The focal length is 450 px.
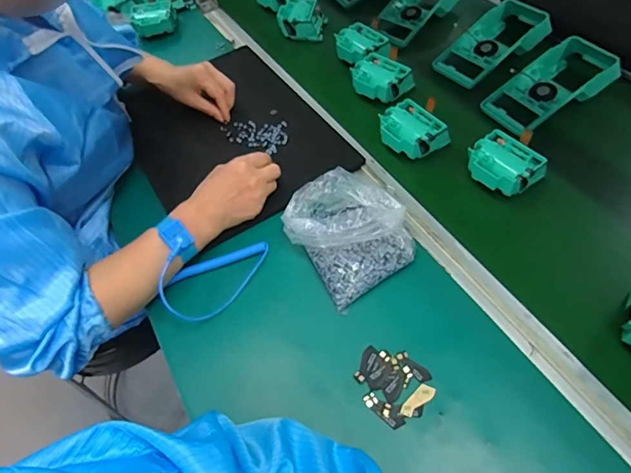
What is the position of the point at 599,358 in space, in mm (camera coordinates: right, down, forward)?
(271, 116, 441)

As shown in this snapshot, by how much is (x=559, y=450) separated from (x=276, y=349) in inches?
10.33

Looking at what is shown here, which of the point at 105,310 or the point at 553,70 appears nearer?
the point at 105,310

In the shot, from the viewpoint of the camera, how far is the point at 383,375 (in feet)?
1.414

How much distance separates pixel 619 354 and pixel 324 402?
28.4 centimetres

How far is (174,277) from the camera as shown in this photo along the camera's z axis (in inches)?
19.33

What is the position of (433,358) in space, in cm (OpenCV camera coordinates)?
(11.3, 11.7, 43.7)

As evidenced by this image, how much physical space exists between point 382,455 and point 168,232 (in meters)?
0.298

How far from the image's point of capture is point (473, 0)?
81.4 centimetres

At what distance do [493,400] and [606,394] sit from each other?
0.341ft

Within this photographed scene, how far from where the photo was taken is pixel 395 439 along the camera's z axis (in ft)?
1.316

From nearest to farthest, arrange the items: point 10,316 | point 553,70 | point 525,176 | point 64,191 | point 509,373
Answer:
point 10,316 → point 509,373 → point 64,191 → point 525,176 → point 553,70

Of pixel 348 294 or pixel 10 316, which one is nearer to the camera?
pixel 10 316

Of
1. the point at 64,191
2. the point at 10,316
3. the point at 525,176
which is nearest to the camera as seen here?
the point at 10,316

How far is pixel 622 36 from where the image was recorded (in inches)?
27.72

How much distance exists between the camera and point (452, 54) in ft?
2.355

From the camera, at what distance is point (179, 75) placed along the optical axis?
0.618 m

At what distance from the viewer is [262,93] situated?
0.688 m

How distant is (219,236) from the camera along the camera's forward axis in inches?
20.59

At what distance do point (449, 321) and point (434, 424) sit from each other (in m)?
0.100

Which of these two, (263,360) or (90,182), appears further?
(90,182)

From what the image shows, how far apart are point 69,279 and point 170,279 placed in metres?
0.104

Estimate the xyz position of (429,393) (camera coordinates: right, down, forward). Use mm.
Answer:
(104, 144, 420)
